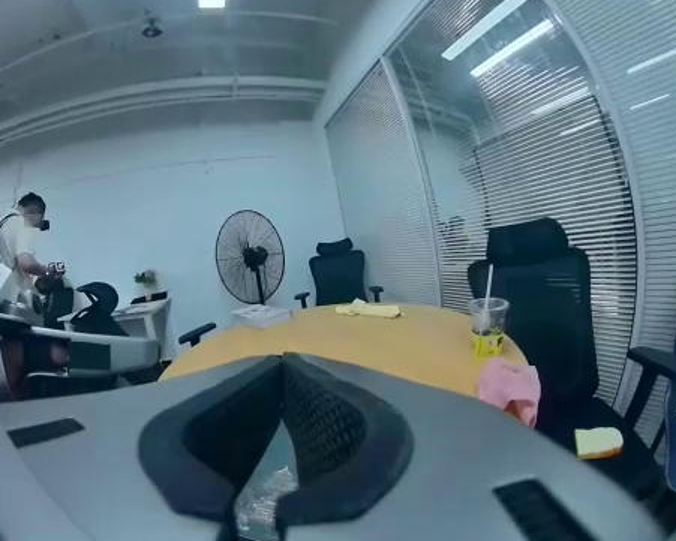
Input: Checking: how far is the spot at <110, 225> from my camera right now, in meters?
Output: 1.490 m
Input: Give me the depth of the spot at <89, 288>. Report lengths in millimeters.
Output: 547 mm
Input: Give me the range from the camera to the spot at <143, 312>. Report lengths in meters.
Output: 1.323 m
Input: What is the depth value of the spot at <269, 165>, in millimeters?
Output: 2196 mm
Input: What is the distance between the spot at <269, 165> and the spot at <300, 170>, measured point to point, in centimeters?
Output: 35.8 cm
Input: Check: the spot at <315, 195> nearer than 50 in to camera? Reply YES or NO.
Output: NO
